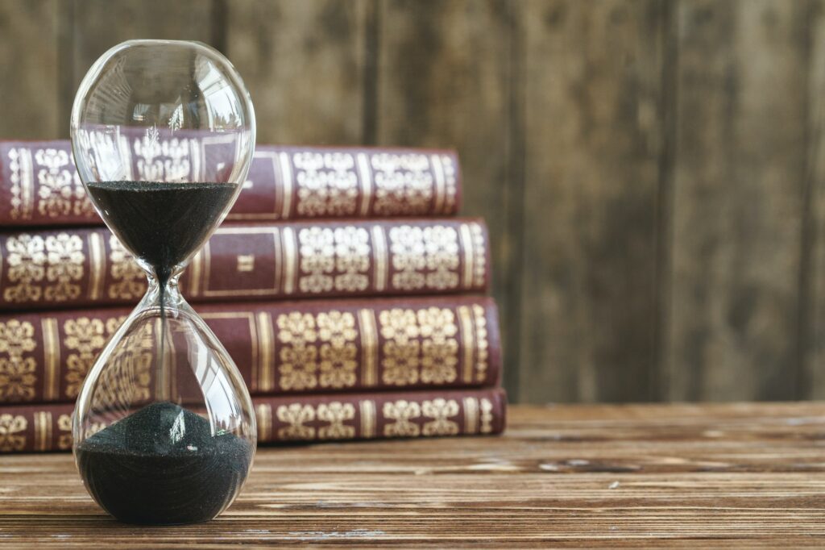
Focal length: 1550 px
End to end, the hourglass spans about 6 in.
The span of the black sand mound in lower bulb from edge to edge is 2 in.
